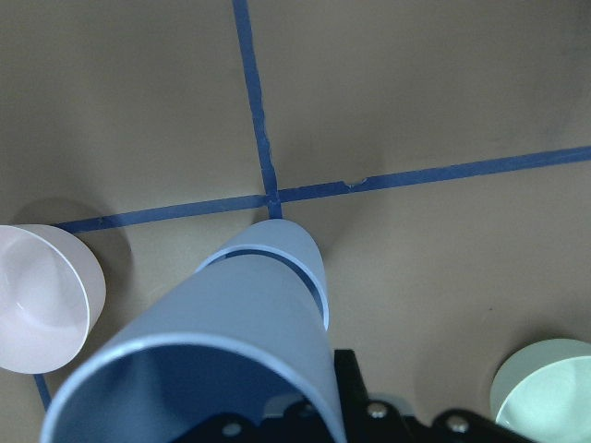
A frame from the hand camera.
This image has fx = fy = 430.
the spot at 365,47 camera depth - 28.6 cm
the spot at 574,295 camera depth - 31.4 cm
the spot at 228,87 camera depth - 30.1 cm
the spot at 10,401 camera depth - 39.1 cm
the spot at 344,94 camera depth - 29.5 cm
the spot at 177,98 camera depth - 30.7 cm
